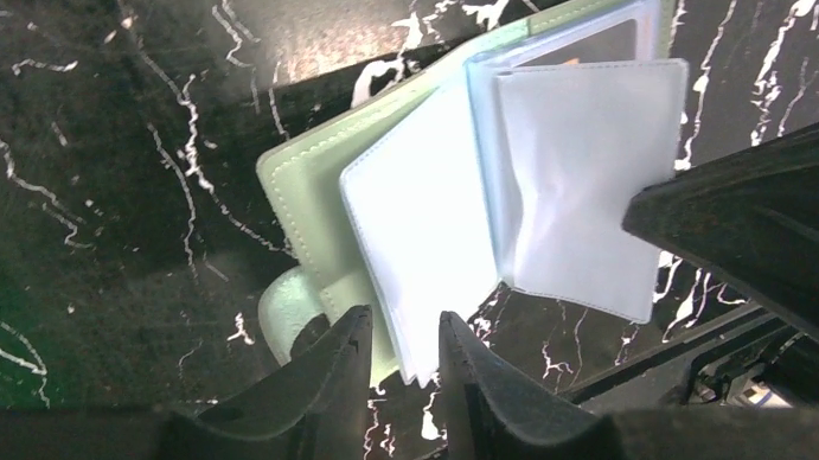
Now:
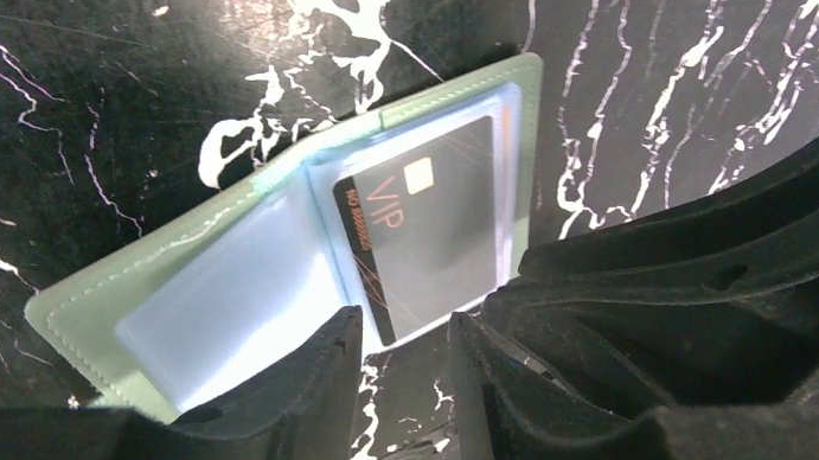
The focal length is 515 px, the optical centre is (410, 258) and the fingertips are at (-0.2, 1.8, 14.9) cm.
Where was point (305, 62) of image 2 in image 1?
[440, 9]
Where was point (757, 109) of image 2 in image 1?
out of view
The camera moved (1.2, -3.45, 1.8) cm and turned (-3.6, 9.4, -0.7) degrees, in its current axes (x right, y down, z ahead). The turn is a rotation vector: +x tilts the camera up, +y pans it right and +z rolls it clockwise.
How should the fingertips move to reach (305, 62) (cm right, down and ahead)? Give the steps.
Same point in image 1: (440, 9)
Lens distortion: small
With the camera's turn undone = (440, 9) rotated by (3.6, -9.4, 0.7) degrees = (358, -33)
Parallax in y = -33 − 62 = -95 px
Pixels from centre = -33 − 258 = -291 px
Depth = (focal length × move down − pixels from centre × move ahead) ÷ parallax = (515 × (-3.45) − (-291) × 1.8) ÷ (-95) = (-1776.75 − (-523.8)) ÷ (-95) = -1252.95 ÷ (-95) = 13.2 cm
Right of the camera = (x − centre x) × depth ÷ focal length = (305 − 410) × 13.2 ÷ 515 = -2.7 cm
Down from the camera = (y − centre y) × depth ÷ focal length = (62 − 258) × 13.2 ÷ 515 = -5.0 cm
From the fingertips = (right, down, depth) − fingertips = (-2.7, -5.0, 13.2) − (-0.2, 1.8, 14.9) = (-2.5, -6.8, -1.7) cm
Between the fingers? no
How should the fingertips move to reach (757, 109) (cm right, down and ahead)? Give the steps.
Same point in image 1: out of view, so can't triangulate
Depth ≈ 27.7 cm
Right of the camera ≈ 19.0 cm
Down from the camera ≈ -8.2 cm
From the fingertips = (right, down, depth) − fingertips = (19.0, -8.2, 27.7) − (-0.2, 1.8, 14.9) = (19.2, -10.0, 12.8) cm
Between the fingers? no
